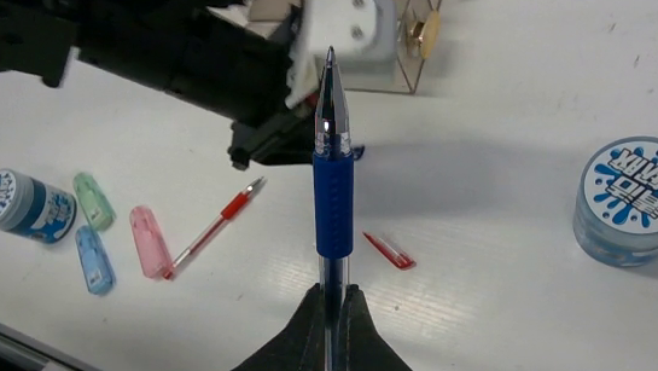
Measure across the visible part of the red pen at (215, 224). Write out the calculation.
Real size: about 13.7 cm
Endpoints: (164, 276), (263, 177)
Apparent size = sqrt((263 - 164)^2 + (276 - 177)^2) = 140 px
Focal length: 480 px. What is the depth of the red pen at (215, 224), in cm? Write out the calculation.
Depth = focal length * real size / apparent size = 480 * 13.7 / 140 = 47.0 cm
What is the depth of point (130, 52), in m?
0.25
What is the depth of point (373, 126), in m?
0.43
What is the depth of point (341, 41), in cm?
23.7
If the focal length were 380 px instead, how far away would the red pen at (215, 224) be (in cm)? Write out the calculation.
Depth = focal length * real size / apparent size = 380 * 13.7 / 140 = 37.2 cm
